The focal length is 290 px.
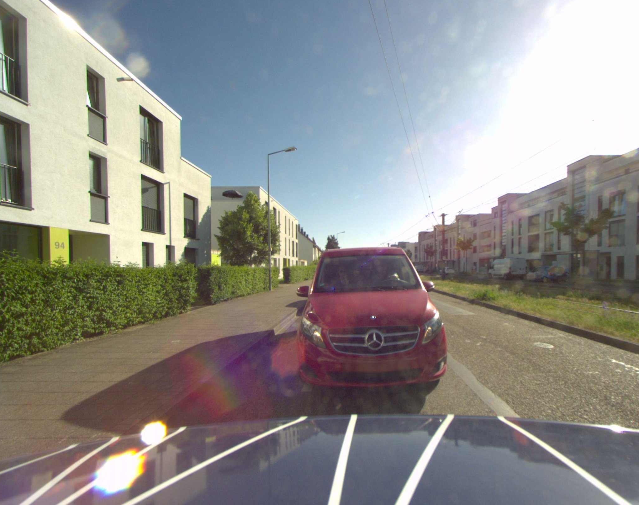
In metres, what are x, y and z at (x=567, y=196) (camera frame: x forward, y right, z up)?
(30.54, 29.31, 6.61)

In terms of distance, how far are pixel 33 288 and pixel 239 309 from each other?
20.3ft

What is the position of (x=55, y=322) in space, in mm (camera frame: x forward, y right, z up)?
(5568, -4544, -1263)

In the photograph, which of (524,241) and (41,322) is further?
(524,241)

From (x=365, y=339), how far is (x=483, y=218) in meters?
63.2

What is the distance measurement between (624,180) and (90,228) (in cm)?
3877

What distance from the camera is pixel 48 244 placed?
941cm

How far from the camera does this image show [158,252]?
46.0 feet

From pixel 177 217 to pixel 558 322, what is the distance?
52.7 feet

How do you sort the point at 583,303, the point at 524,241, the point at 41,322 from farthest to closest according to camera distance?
the point at 524,241 > the point at 583,303 > the point at 41,322

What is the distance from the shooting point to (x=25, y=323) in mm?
4994

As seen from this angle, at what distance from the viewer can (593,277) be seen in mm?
24064

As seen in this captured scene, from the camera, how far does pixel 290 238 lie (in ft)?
135

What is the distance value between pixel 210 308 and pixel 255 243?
22.8ft

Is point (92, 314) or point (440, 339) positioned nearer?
point (440, 339)

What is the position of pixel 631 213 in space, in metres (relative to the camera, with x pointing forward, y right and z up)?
(22.78, 28.42, 3.60)

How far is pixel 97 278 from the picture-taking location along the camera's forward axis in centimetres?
629

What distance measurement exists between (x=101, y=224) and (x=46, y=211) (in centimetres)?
183

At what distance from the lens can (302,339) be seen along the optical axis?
10.9 feet

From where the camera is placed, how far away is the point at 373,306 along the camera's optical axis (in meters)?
3.58

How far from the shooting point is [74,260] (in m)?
11.5

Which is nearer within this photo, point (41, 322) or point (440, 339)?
point (440, 339)

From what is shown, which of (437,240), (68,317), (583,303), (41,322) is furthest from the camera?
(437,240)
